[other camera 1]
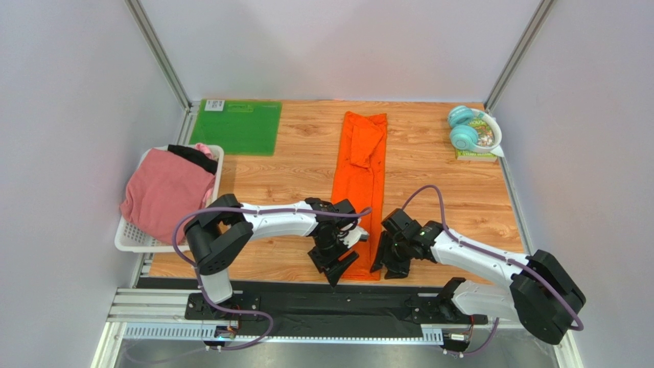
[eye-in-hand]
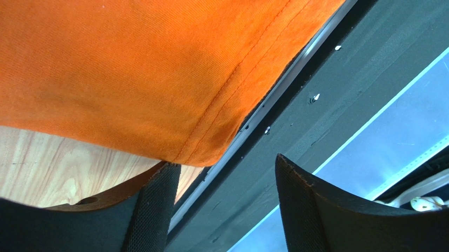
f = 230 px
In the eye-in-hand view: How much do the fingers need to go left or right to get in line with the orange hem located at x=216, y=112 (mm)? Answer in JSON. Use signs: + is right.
{"right_mm": -5}
